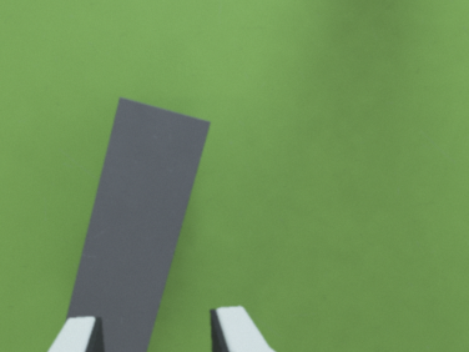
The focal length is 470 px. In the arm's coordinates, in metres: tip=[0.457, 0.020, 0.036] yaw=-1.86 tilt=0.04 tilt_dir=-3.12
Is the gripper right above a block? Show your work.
Block: pixel (136, 224)
Going straight down, the gripper lands at: (154, 238)
Error right in the image ≈ -0.009 m
Error up in the image ≈ 0.009 m
Image right, in the arm's axes = (cos(yaw), sin(yaw)) = (cos(-1.86), sin(-1.86)) = (-0.285, -0.958)
Image up, in the arm's axes = (-sin(yaw), cos(yaw)) = (0.958, -0.285)
Move = error right · image right + error up · image up = -0.009 · (-0.285, -0.958) + 0.009 · (0.958, -0.285) = (0.011, 0.006) m
Goal = tip + move = (0.457, 0.020) + (0.011, 0.006) = (0.468, 0.026) m
Distance to move = √(0.011² + 0.006²) = 0.013 m
Lined up (within 0.02 m)? 0.013 < 0.02, so yes
